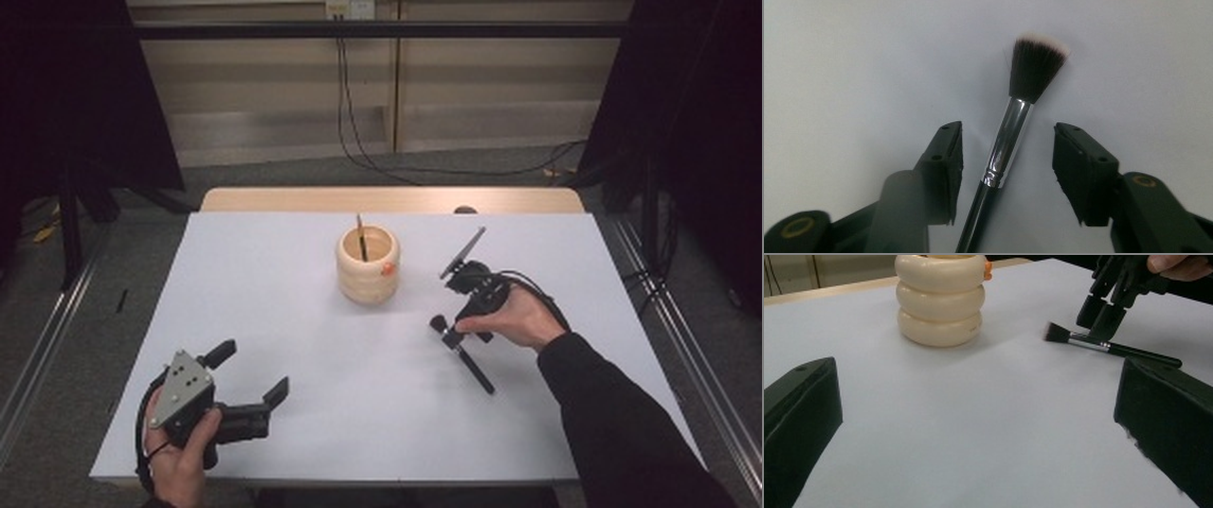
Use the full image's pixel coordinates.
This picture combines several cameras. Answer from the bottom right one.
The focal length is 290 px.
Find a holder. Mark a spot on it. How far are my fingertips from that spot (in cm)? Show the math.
Where the fingertips would meet: pixel (972, 367), depth ≈ 11.4 cm
Holder: pixel (940, 294), depth ≈ 29.5 cm
Ahead = object depth - fingertip depth = 29.5 - 11.4 = 18.1 cm
Right of the fingertips ≈ -1.7 cm
Down from the fingertips ≈ -6.3 cm
Straight-line distance = √(ahead² + right² + down²) = √(18.1² + (-1.7)² + (-6.3)²) = 19.2 cm
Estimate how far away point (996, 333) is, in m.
0.367
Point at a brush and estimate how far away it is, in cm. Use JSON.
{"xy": [1108, 347], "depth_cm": 33.5}
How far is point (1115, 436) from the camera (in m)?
0.230
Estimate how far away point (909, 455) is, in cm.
20.6
